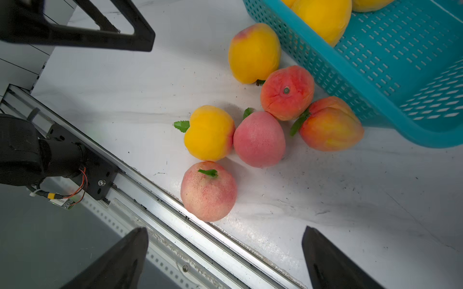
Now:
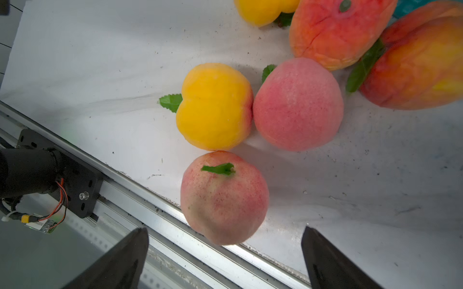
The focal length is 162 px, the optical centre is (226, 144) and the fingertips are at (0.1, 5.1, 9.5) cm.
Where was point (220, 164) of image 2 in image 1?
[208, 169]
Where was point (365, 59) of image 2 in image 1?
[301, 118]
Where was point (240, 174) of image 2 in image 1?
[220, 177]
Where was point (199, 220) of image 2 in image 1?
[192, 202]
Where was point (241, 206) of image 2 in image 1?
[218, 195]
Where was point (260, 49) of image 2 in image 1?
[244, 96]
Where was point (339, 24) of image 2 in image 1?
[283, 100]
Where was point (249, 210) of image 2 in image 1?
[222, 198]
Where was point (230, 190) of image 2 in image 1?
[212, 185]
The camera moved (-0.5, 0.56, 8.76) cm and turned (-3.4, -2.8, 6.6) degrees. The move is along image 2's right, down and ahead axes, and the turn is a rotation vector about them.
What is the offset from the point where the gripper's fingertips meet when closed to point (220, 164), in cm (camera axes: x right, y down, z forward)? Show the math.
Match in image 1: (208, 169)
Lens distortion: small
With the camera's turn undone = (208, 169) rotated by (3.4, 2.8, -6.6) degrees = (218, 161)
Disparity in y = 161 − 164 = -3 px, too small to triangulate
Depth ≈ 12.9 cm
Right of the camera = (x − centre x) × depth ÷ focal length = (220 − 226) × 12.9 ÷ 162 = -0.5 cm
Down from the camera = (y − centre y) × depth ÷ focal length = (164 − 144) × 12.9 ÷ 162 = 1.6 cm
From the fingertips = (right, down, depth) − fingertips = (-0.5, 1.6, 12.9) − (0.1, 5.1, 9.5) = (-0.6, -3.5, 3.4) cm
Between the fingers? no
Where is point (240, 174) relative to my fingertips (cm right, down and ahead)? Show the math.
Match in image 1: (220, 177)
Lens distortion: small
With the camera's turn undone = (220, 177) rotated by (3.4, 2.8, -6.6) degrees = (231, 167)
Disparity in x = 231 − 240 = -9 px, too small to triangulate
Depth ≈ 13.2 cm
Right of the camera ≈ 1.1 cm
Down from the camera ≈ 2.3 cm
From the fingertips = (right, down, depth) − fingertips = (1.1, 2.3, 13.2) − (0.1, 5.1, 9.5) = (1.0, -2.8, 3.7) cm
Between the fingers? no
